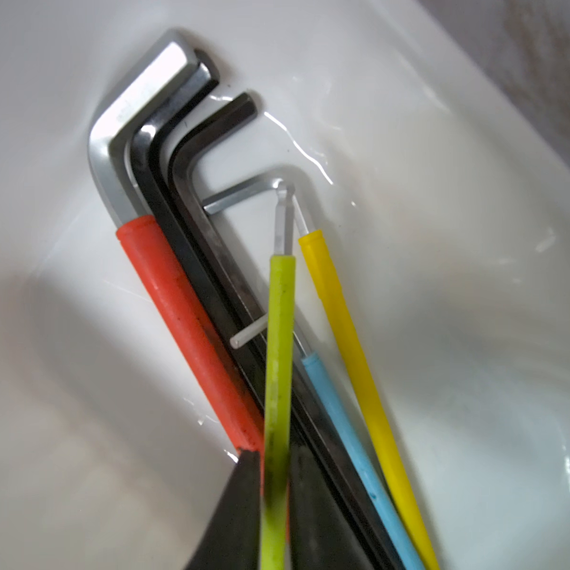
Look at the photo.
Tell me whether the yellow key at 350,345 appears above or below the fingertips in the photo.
The yellow key at 350,345 appears above the fingertips in the photo.
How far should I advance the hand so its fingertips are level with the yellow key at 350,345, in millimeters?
Along where the gripper points, the separation between its tips and the yellow key at 350,345 is 35 mm.
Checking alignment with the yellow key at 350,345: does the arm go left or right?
To reach the yellow key at 350,345, the hand has to go right.
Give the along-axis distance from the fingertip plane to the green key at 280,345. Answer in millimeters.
Along the tool axis, the green key at 280,345 sits beyond the tool tip by 7 mm.
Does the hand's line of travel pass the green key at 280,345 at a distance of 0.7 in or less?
no
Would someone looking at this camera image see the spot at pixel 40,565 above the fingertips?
No.
